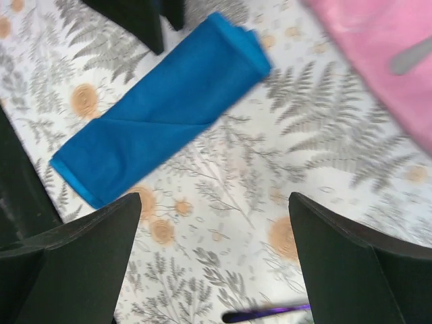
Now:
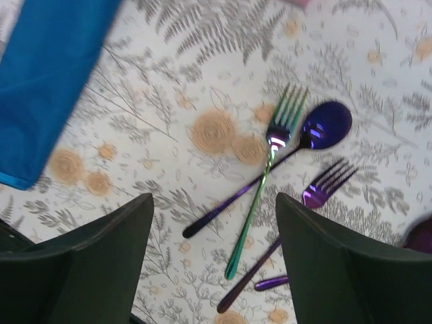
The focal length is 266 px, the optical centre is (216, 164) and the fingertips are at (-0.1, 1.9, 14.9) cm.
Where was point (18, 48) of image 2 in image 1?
[146, 90]
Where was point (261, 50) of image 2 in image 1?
[376, 181]
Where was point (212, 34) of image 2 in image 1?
[331, 147]
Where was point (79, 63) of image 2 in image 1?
[193, 126]
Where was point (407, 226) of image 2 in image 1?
out of view
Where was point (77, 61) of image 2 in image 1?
[192, 123]
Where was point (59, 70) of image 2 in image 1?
[174, 124]
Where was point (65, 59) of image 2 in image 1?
[184, 118]
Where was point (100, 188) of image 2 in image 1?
[162, 237]
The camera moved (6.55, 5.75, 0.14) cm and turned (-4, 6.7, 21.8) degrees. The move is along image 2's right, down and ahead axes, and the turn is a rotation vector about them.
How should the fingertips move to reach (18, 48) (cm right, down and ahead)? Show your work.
In image 1: (146, 90)
Lens distortion: small
Corrected for the turn = (146, 90) rotated by (4, -6.7, -21.8) degrees = (83, 106)
Parallax in x = 83 - 18 = 65 px
Pixels from centre = 83 - 216 = -133 px
Depth = (focal length × move right - pixels from centre × move ahead) / parallax = (266 × 6.55 - (-133) × 0.14) / 65 = (1742.3 - (-18.62)) / 65 = 1760.92 / 65 = 27.1 cm
Right of the camera ≈ -20.4 cm
Down from the camera ≈ -12.1 cm
Offset = (right, down, depth) - fingertips = (-20.4, -12.1, 27.1) - (-0.1, 1.9, 14.9) = (-20.3, -14.0, 12.2) cm
If I closed now, would that point be between the fingertips? no
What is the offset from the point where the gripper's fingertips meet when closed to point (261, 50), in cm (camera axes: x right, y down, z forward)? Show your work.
In image 1: (376, 181)
Lens distortion: small
Corrected for the turn = (376, 181) rotated by (4, -6.7, -21.8) degrees = (329, 111)
Parallax in x = 329 - 261 = 68 px
Pixels from centre = 329 - 216 = 113 px
Depth = (focal length × move right - pixels from centre × move ahead) / parallax = (266 × 6.55 - 113 × 0.14) / 68 = (1742.3 - 15.82) / 68 = 1726.48 / 68 = 25.4 cm
Right of the camera = (x - centre x) × depth / focal length = (261 - 216) × 25.4 / 266 = 4.3 cm
Down from the camera = (y - centre y) × depth / focal length = (50 - 164) × 25.4 / 266 = -10.9 cm
Offset = (right, down, depth) - fingertips = (4.3, -10.9, 25.4) - (-0.1, 1.9, 14.9) = (4.4, -12.8, 10.5) cm
If I closed now, would that point be between the fingertips? no
